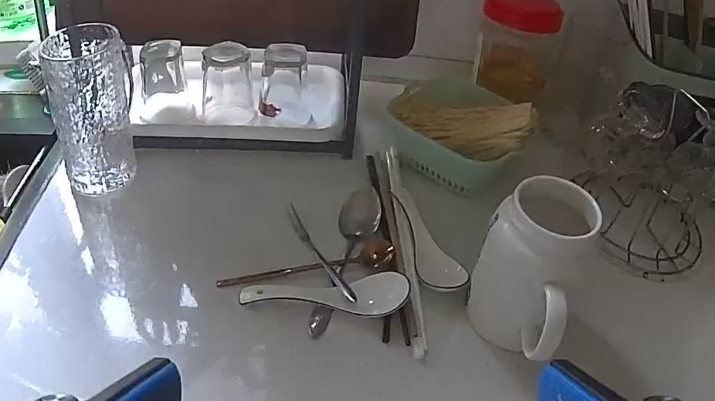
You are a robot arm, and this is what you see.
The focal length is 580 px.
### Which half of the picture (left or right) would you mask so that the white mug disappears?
right

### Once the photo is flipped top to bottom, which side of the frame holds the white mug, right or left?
right

